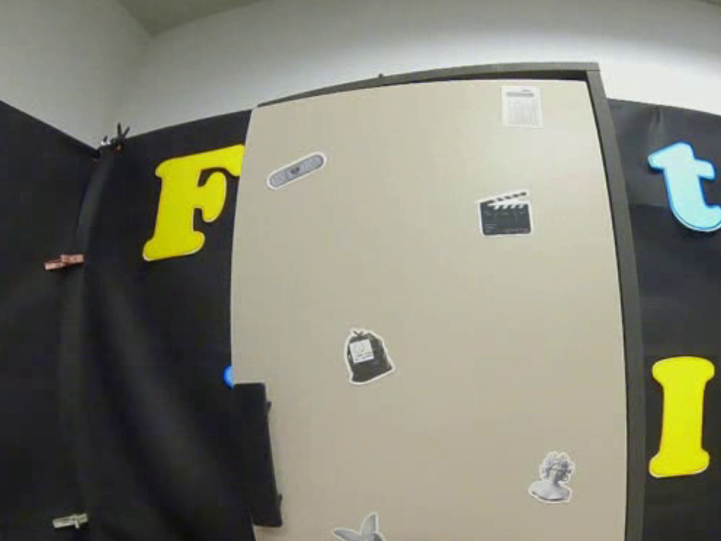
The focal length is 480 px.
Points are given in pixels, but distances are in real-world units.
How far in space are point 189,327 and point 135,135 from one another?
26.47 inches

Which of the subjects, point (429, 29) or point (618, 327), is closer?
point (618, 327)

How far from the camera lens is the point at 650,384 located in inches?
28.73

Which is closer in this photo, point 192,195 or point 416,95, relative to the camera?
point 416,95

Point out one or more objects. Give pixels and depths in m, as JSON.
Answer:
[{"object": "black handle", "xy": [255, 453], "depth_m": 0.379}]

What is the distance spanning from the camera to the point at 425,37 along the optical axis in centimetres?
109.5

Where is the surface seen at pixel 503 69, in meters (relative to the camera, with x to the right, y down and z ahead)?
(0.122, -0.232, 0.407)

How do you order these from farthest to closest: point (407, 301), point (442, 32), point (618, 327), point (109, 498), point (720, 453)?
point (442, 32) → point (109, 498) → point (720, 453) → point (407, 301) → point (618, 327)

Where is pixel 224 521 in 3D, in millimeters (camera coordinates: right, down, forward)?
(-321, 561, 819)

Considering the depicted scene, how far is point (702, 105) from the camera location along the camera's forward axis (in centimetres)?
87.7

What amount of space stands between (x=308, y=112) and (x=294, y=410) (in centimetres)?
33.2

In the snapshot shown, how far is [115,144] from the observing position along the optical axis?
1.15 metres

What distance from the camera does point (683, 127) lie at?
0.85 metres

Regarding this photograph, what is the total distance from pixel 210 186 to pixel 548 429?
93.6cm

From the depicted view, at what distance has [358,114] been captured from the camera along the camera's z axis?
0.44 meters

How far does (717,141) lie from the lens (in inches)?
32.35

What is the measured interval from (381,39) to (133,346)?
3.354 feet

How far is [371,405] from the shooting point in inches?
14.35
